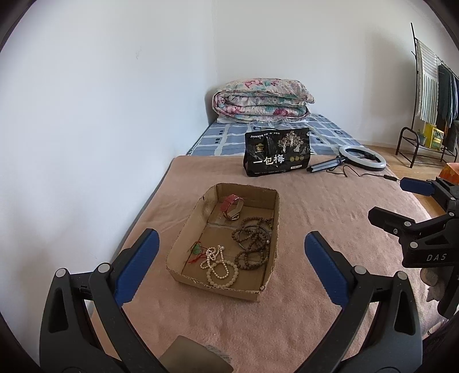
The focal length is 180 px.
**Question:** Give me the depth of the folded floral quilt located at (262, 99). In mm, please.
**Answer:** 1137

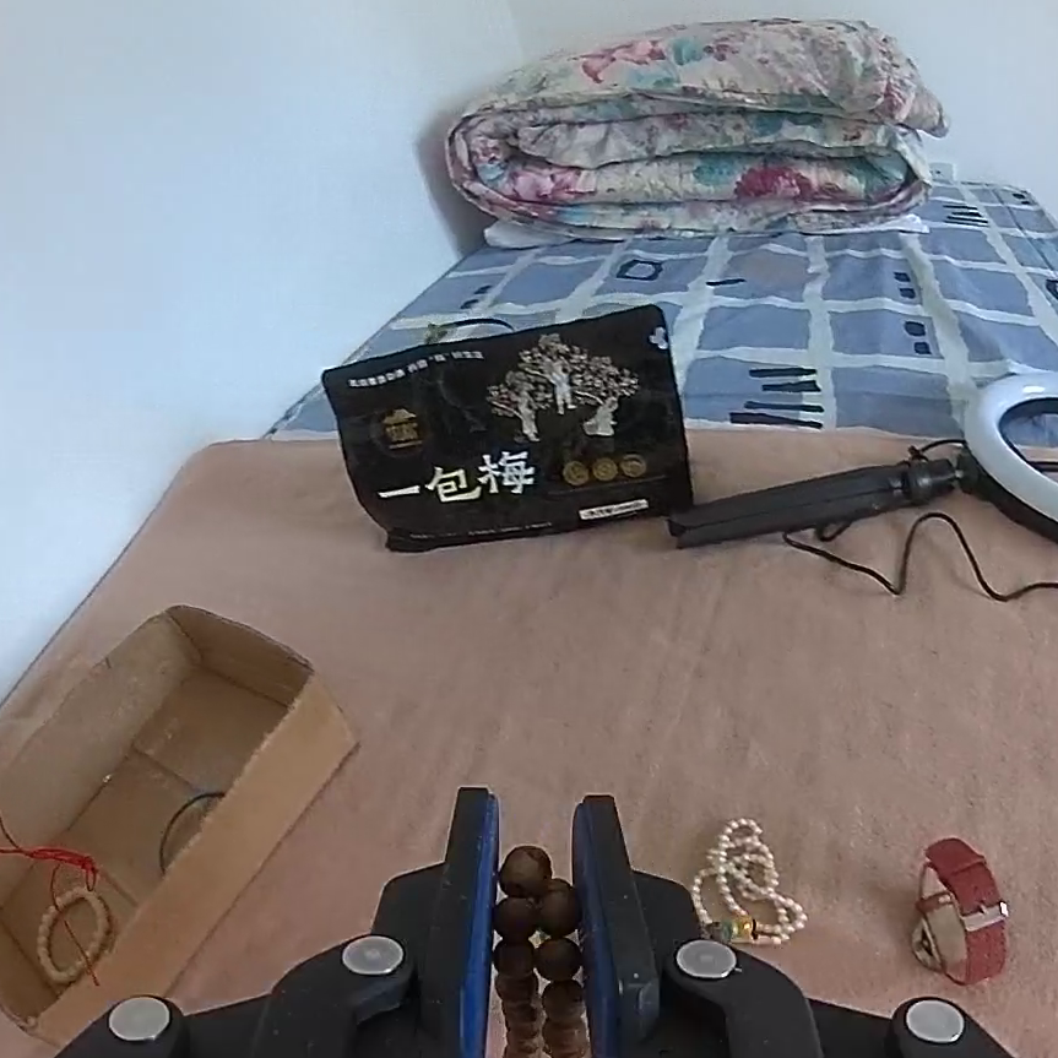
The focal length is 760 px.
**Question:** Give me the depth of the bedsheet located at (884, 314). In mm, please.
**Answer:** 723

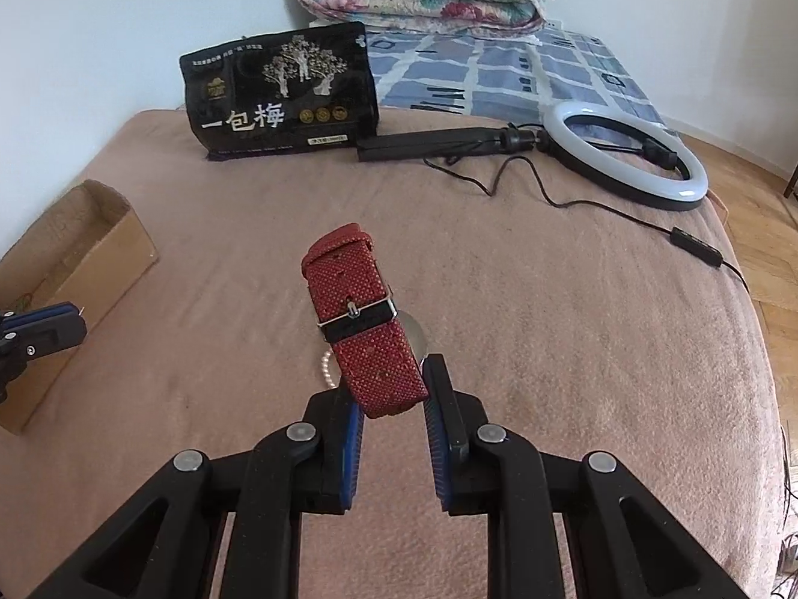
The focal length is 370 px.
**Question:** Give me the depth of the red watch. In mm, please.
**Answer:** 89

